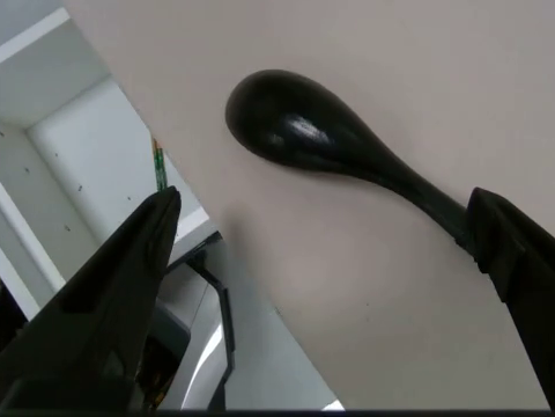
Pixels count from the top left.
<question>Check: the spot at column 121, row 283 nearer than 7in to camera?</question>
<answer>yes</answer>
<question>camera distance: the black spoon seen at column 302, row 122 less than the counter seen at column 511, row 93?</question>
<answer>yes</answer>
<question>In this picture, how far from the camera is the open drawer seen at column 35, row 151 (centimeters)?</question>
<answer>62cm</answer>
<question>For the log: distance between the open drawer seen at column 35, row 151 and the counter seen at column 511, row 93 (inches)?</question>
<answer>26in</answer>
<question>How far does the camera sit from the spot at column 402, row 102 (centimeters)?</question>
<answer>19cm</answer>
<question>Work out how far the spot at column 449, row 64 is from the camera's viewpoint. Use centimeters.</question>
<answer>19cm</answer>
